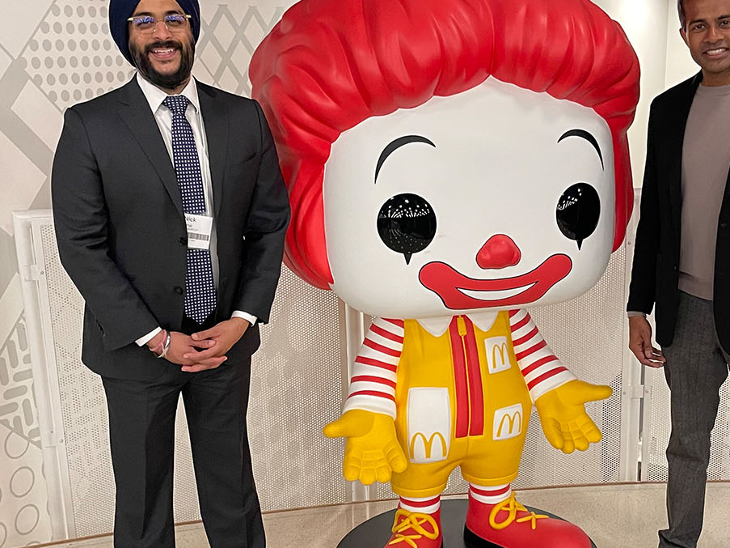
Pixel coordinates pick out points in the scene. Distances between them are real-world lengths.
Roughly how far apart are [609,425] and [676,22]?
1.76 meters

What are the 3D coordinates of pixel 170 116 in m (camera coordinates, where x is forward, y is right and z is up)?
(2.33, -0.43, 0.35)

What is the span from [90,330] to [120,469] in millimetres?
335

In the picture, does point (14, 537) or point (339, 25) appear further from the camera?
point (14, 537)

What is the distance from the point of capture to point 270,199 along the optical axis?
2.45 meters

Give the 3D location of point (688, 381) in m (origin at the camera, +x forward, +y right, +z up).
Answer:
(2.66, 0.87, -0.29)

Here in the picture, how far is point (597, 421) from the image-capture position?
362 centimetres

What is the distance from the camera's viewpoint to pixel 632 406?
3.60 metres

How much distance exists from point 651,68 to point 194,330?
254 centimetres

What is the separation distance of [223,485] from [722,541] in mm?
1610

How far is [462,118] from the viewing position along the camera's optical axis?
2.43 meters

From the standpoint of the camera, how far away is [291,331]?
337 centimetres

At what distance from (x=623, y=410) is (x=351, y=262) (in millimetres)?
1560

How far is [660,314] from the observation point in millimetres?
2630

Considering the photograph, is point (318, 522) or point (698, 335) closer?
point (698, 335)

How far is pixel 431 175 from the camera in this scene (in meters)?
2.42

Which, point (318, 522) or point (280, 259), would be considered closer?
point (280, 259)

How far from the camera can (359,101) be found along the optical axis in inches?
94.6

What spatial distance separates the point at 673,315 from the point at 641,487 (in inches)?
46.0

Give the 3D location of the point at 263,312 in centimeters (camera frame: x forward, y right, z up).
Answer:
(247, -24, -9)

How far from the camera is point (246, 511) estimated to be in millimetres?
2635
